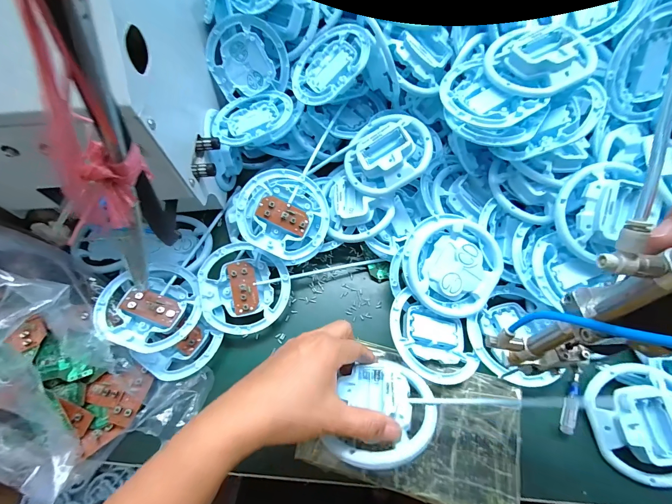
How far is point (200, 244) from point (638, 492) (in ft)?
1.735

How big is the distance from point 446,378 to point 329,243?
19.8 centimetres

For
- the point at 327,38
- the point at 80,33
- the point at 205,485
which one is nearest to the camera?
the point at 80,33

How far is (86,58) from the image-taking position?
0.131 metres

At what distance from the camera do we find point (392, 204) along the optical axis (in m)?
0.376

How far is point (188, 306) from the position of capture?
1.189ft

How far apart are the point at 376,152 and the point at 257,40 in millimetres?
208

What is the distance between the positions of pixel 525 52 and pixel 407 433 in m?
0.376

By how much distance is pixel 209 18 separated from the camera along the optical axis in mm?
391

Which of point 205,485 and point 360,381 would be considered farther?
point 360,381

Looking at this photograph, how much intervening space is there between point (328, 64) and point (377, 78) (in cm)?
6.4

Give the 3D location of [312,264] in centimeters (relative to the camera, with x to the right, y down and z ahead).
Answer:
(-3.1, 1.7, 41.0)

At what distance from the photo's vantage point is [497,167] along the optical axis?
1.209ft

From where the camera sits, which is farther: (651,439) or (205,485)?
(651,439)

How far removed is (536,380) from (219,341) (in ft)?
1.106

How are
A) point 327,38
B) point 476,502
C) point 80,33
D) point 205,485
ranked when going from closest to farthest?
point 80,33
point 205,485
point 476,502
point 327,38

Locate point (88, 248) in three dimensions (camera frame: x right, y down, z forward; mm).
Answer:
(-330, -5, 419)

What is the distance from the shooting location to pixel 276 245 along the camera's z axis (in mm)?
364

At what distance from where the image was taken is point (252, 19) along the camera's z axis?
386 millimetres

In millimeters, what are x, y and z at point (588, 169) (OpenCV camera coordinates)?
(260, -85, 324)

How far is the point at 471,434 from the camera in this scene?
0.300 metres

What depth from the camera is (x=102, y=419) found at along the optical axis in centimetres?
32.8
